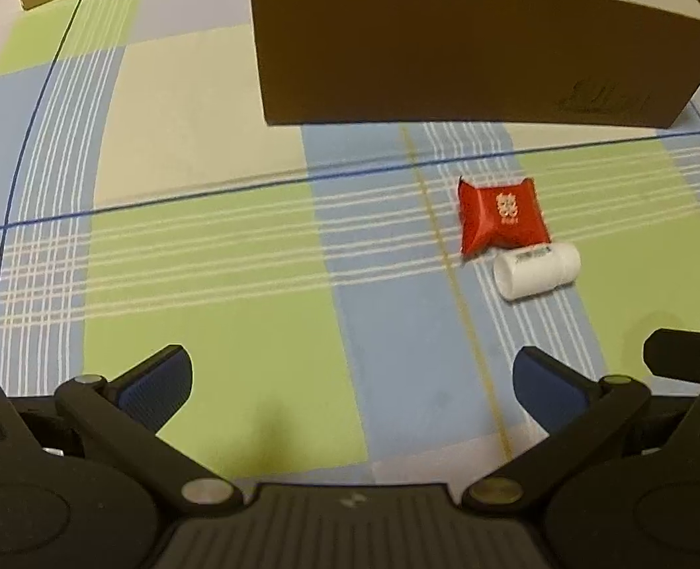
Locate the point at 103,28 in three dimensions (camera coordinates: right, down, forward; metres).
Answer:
(-0.229, -0.228, 0.367)

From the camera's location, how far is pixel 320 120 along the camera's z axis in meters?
0.323

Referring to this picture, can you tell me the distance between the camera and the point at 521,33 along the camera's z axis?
0.258 meters

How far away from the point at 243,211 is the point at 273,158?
4.4 cm

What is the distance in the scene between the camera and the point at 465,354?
0.866ft

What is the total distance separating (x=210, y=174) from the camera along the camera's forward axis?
0.306 m

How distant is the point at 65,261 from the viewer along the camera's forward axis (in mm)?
275

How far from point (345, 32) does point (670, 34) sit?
0.223 m

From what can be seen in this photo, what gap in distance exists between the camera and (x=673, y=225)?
306mm

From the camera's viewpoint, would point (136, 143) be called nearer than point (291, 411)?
No

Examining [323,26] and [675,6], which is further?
[675,6]

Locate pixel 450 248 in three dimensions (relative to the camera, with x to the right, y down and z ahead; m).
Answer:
(0.060, -0.021, 0.291)

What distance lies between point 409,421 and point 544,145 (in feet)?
0.721

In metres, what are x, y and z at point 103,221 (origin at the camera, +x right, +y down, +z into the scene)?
(-0.159, -0.037, 0.287)

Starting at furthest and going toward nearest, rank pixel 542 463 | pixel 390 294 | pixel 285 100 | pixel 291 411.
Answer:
pixel 285 100 > pixel 390 294 > pixel 291 411 > pixel 542 463

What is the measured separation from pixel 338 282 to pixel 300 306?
1.01 inches

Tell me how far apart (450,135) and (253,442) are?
237mm

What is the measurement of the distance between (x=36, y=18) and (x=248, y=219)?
1.159 feet

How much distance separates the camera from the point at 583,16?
243mm

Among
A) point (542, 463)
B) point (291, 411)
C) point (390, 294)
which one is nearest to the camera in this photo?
point (542, 463)

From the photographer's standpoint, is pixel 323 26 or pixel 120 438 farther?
pixel 323 26

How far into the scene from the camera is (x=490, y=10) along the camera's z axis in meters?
0.242

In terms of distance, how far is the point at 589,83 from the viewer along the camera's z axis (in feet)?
0.980
